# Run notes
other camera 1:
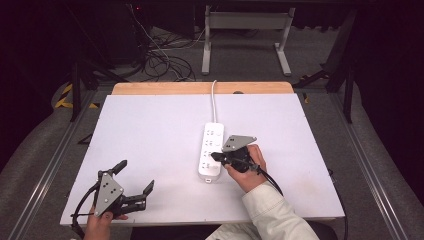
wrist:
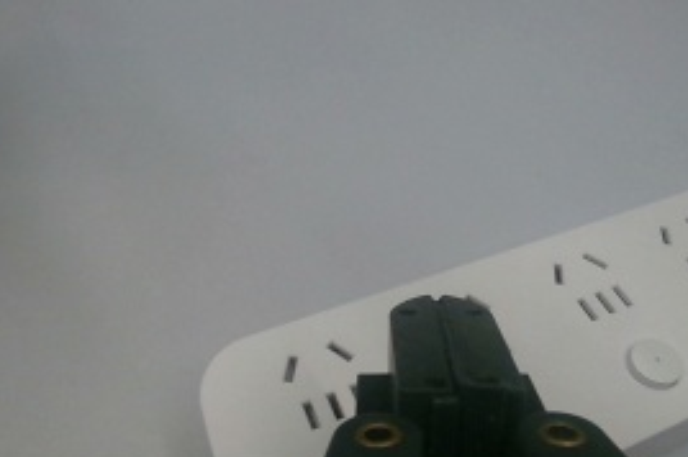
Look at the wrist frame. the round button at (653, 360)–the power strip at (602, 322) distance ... 1.7 centimeters.
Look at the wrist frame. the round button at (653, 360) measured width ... 1.4 centimeters.
